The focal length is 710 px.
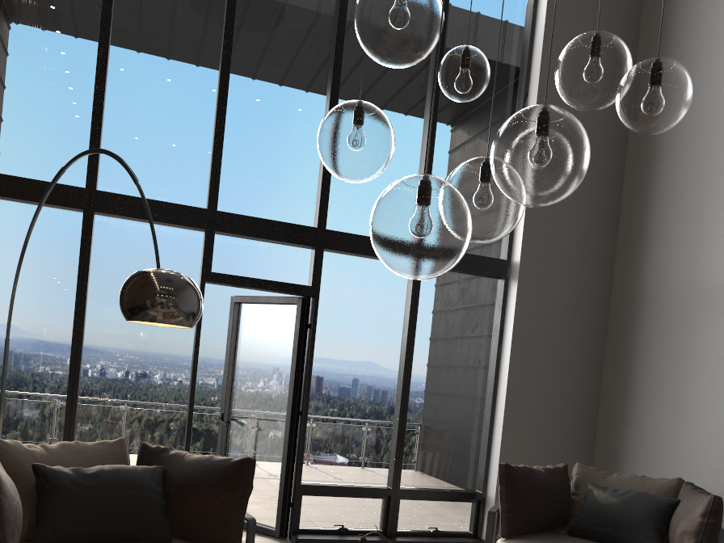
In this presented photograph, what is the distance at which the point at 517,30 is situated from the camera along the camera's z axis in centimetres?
665

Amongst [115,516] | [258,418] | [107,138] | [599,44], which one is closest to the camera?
[599,44]

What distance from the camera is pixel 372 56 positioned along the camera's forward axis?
2032 millimetres

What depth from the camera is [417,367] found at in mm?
6017

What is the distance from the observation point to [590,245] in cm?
636

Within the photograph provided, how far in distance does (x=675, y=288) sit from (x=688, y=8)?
230 cm

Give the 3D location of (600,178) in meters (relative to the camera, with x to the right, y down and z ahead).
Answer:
(2.11, -0.80, 6.46)

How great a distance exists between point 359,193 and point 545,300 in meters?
1.83

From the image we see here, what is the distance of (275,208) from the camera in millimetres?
5791

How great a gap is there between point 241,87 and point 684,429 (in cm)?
429

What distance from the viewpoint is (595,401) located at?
622 centimetres

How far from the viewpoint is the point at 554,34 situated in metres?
6.44

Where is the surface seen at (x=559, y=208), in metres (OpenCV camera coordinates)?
(1.71, -0.53, 6.30)

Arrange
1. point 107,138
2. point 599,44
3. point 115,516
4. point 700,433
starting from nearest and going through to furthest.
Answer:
point 599,44 < point 115,516 < point 700,433 < point 107,138

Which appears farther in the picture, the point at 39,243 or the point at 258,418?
the point at 258,418

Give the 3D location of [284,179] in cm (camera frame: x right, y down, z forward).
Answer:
(-61, -71, 584)

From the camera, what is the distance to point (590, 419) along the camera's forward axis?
6.19m

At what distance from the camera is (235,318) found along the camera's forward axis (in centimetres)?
621

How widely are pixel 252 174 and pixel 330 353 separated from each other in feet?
5.02

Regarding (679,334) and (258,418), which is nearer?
(679,334)

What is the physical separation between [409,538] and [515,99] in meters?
3.94

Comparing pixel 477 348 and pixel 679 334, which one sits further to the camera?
pixel 477 348

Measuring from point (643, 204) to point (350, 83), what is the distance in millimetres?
2671
